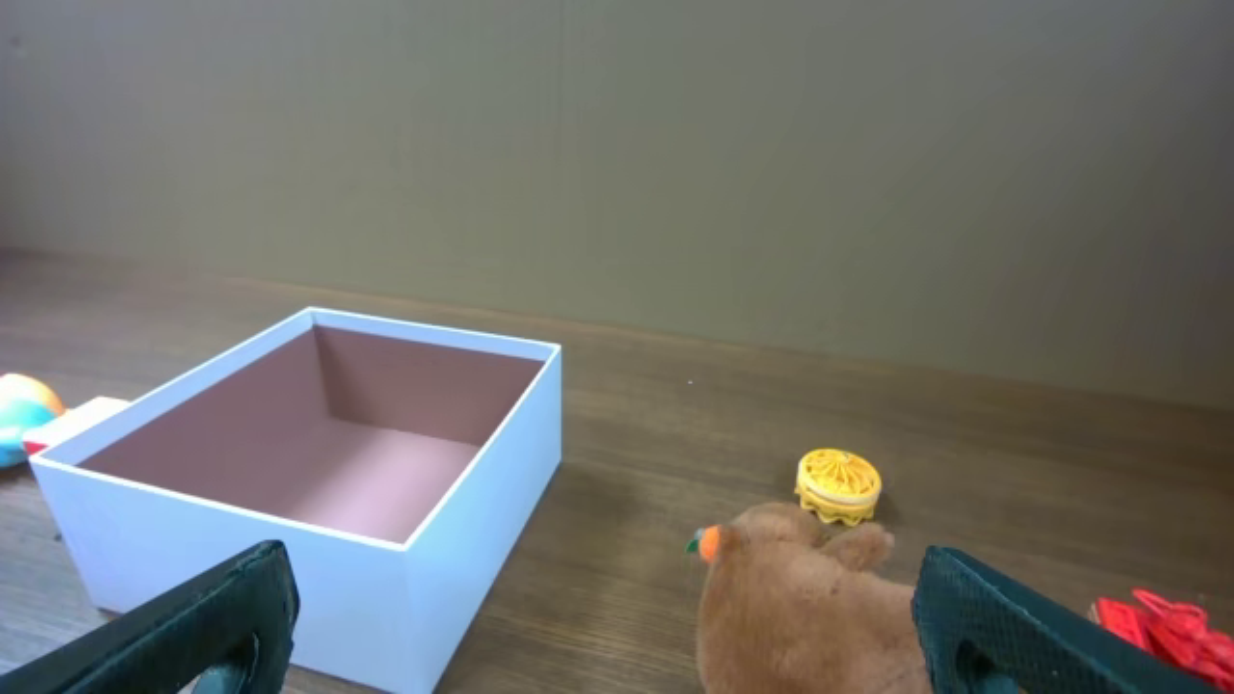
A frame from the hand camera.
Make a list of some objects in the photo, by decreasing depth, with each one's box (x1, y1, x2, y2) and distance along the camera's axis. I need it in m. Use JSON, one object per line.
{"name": "white box", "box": [33, 308, 561, 692], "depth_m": 0.424}
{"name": "yellow round plastic object", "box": [794, 449, 881, 526], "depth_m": 0.391}
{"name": "brown plush toy", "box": [698, 503, 931, 694], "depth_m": 0.239}

